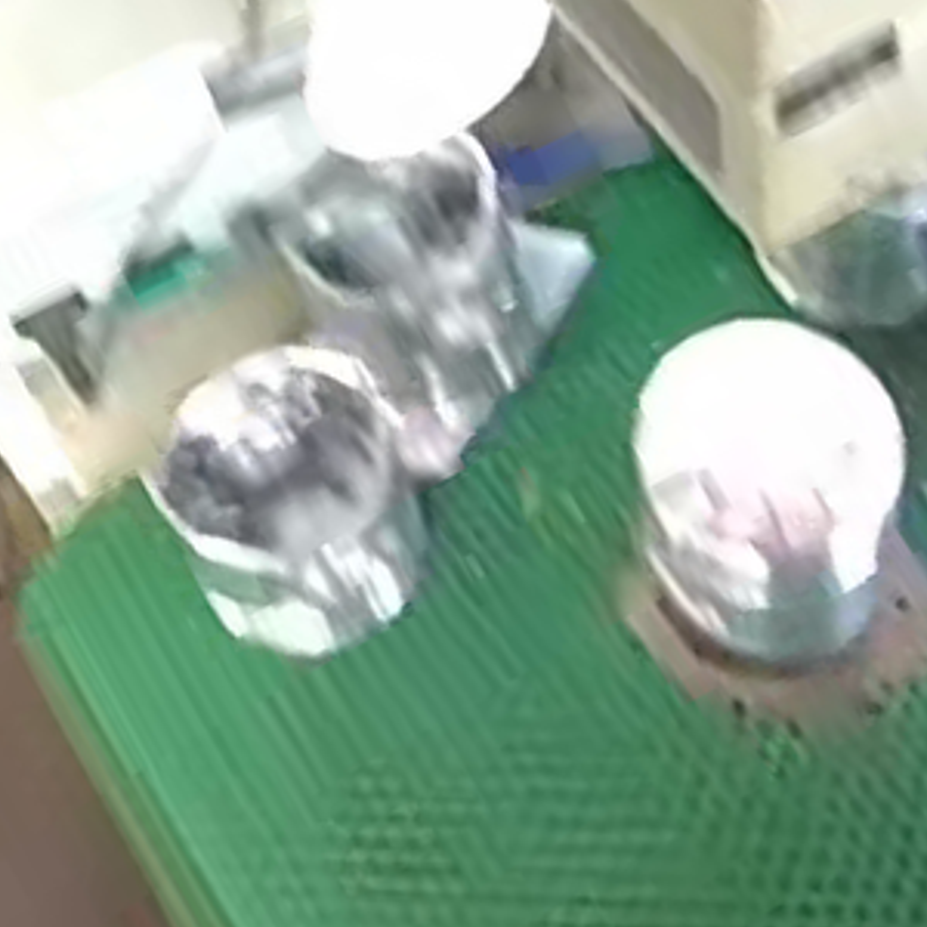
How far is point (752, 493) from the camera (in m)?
0.678
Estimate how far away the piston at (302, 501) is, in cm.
77.2
